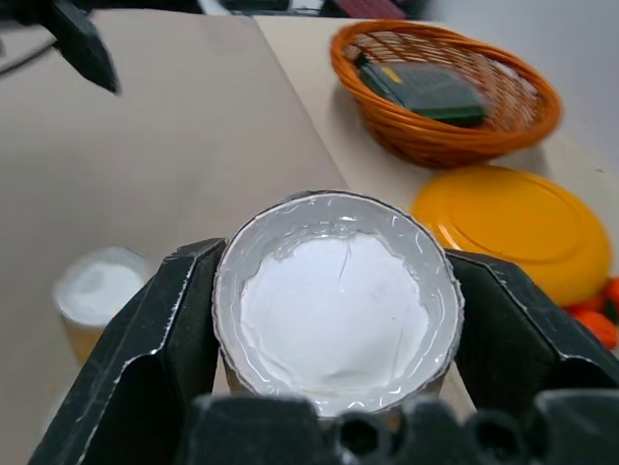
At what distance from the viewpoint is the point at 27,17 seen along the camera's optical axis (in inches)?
8.19

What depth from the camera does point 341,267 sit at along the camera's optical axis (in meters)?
0.087

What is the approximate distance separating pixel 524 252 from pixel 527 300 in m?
0.332

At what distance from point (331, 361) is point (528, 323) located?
0.034 metres

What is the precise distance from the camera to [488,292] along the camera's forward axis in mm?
78

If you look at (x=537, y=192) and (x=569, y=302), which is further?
(x=537, y=192)

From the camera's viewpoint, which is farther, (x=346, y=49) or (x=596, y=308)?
(x=346, y=49)

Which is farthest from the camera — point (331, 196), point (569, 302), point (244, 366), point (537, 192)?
point (537, 192)

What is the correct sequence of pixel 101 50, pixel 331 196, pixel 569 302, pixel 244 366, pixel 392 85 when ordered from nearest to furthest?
pixel 244 366 → pixel 331 196 → pixel 101 50 → pixel 569 302 → pixel 392 85

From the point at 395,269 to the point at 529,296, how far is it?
0.025 meters

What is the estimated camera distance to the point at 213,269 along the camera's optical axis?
0.089m

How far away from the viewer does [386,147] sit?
1.590 ft

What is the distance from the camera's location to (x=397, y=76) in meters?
0.525

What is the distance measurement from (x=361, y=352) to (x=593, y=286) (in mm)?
362

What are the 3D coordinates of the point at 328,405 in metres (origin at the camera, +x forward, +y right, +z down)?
(0.071, 0.003, 0.031)

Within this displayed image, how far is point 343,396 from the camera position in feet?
0.236

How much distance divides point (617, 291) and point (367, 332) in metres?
0.389

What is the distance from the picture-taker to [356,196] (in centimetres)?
9.3

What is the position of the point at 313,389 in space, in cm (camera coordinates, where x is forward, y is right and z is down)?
(7.2, 0.1, 2.8)

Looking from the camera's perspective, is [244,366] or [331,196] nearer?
[244,366]

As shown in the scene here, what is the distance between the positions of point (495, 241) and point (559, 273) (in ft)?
0.188

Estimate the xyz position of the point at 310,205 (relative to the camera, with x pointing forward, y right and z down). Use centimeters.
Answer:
(9.3, 0.0, -0.6)

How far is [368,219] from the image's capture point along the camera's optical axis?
0.302 feet
